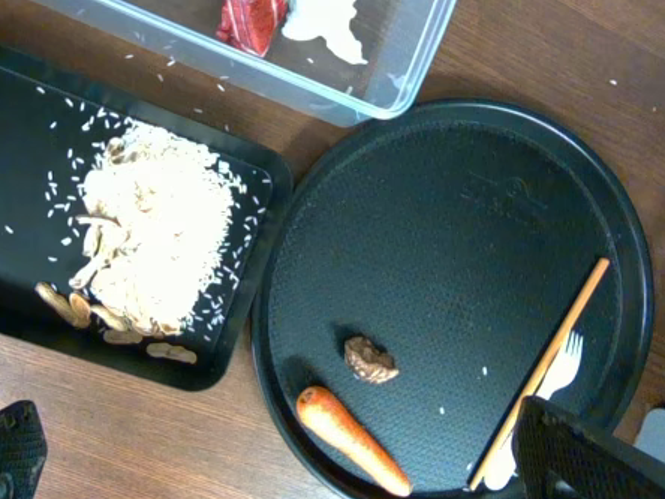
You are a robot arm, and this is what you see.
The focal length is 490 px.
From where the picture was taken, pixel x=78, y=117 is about 35 centimeters away.
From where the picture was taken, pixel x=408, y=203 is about 43 centimeters away.
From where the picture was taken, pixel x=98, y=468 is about 37 centimeters away.
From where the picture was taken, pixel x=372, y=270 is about 42 centimeters away.
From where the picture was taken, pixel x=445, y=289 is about 44 centimeters away.
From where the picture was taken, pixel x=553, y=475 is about 9 centimeters away.
